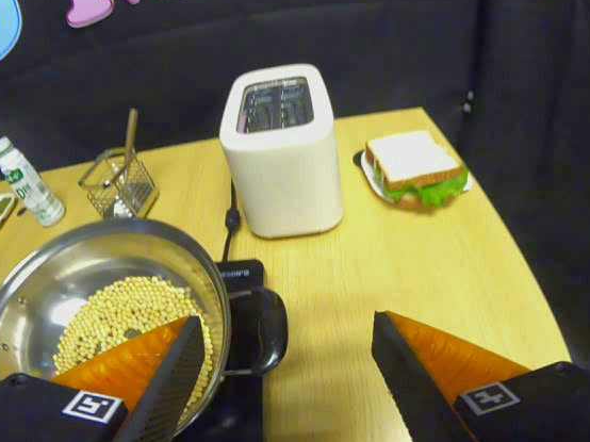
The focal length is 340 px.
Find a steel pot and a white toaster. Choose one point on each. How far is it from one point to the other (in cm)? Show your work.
Steel pot: pixel (68, 293), depth ~ 30.5 cm
White toaster: pixel (281, 149), depth ~ 33.8 cm
Offset across the image ~ 29.7 cm
Depth offset = 33.8 - 30.5 = 3.3 cm
Total distance = sqrt(offset across the image**2 + depth offset**2) = sqrt(29.7**2 + 3.3**2) = 29.9 cm
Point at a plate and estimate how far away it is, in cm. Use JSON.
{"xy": [371, 177], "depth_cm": 47.3}
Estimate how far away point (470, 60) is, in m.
0.770
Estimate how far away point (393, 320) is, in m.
0.126
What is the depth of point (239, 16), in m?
0.672
